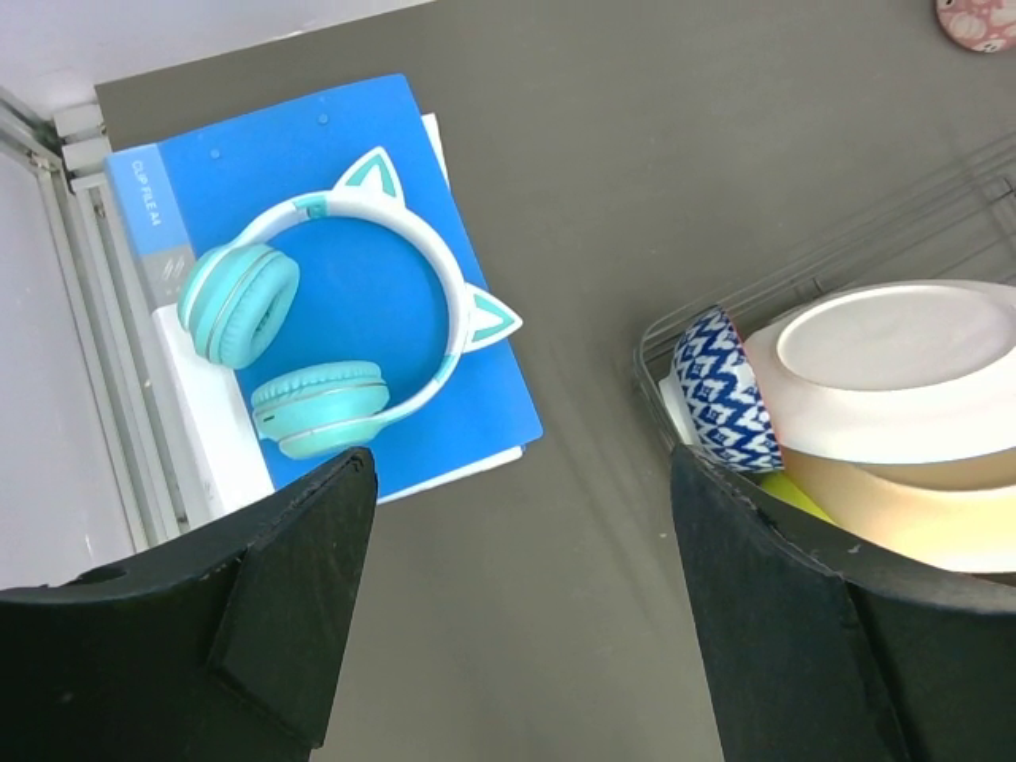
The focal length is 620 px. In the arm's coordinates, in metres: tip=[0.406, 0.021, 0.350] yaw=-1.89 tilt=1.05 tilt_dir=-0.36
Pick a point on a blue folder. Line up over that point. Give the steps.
Blue folder: at (254, 175)
Where the gripper would land: (499, 483)
Offset right in the picture: about -0.191 m
Offset up in the picture: about 0.234 m
Picture right, in the arm's axes = (cos(yaw), sin(yaw)) = (cos(-1.89), sin(-1.89)) = (-0.314, -0.949)
Picture up, in the arm's axes = (-sin(yaw), cos(yaw)) = (0.949, -0.314)
Move = offset right * picture right + offset up * picture up = -0.191 * (-0.314, -0.949) + 0.234 * (0.949, -0.314) = (0.282, 0.108) m
Goal = tip + move = (0.406, 0.021) + (0.282, 0.108) = (0.688, 0.129) m
Distance to move = sqrt(0.282^2 + 0.108^2) = 0.302 m
Lined up to begin with (within 0.02 m)? 0.302 >= 0.02, so no
